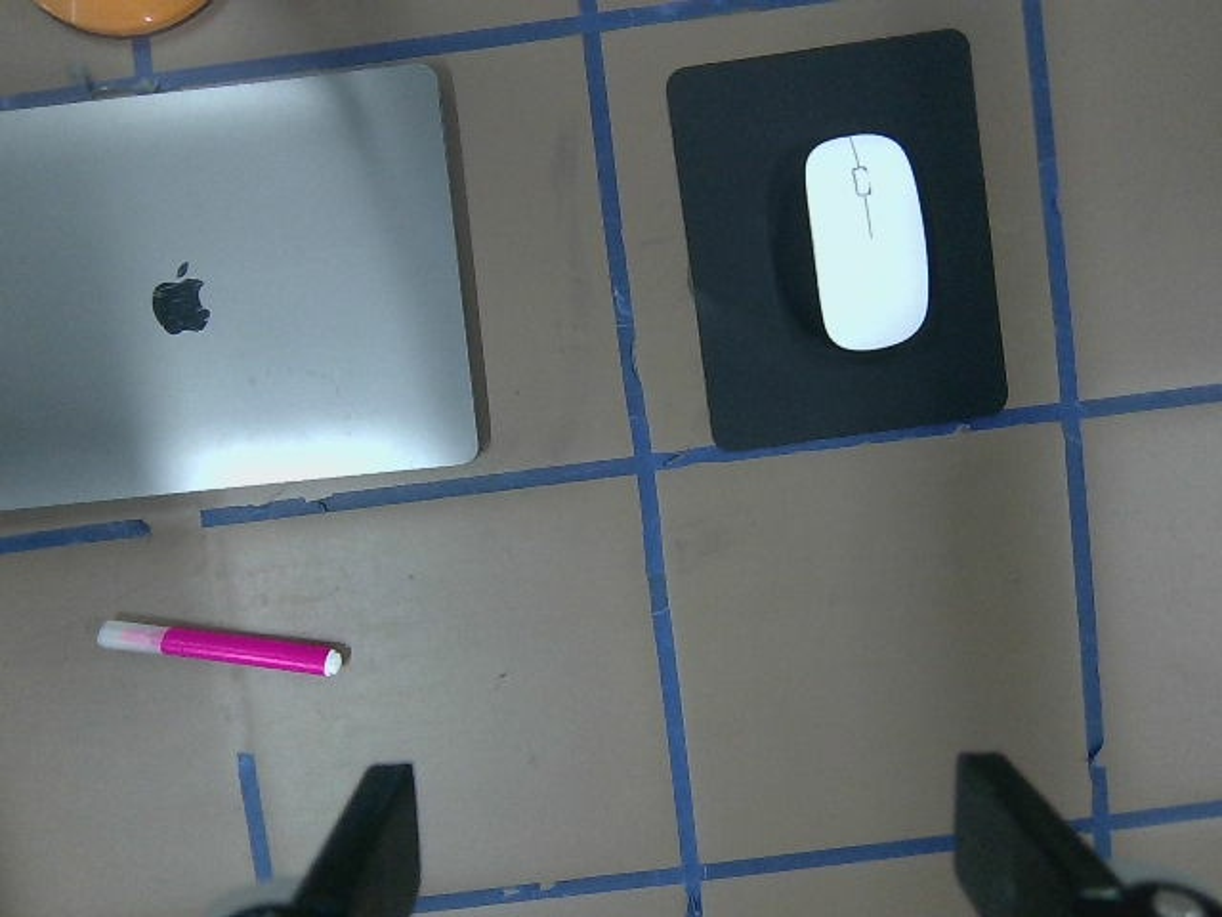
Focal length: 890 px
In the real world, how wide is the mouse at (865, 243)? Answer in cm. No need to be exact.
6 cm
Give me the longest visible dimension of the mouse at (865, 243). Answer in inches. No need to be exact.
4 in
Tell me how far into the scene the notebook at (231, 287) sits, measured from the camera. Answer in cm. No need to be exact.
49 cm
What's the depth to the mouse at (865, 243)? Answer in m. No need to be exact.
0.46 m
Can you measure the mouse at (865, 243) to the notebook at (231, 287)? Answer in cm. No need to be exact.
34 cm
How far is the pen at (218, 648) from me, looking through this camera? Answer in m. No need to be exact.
0.50 m
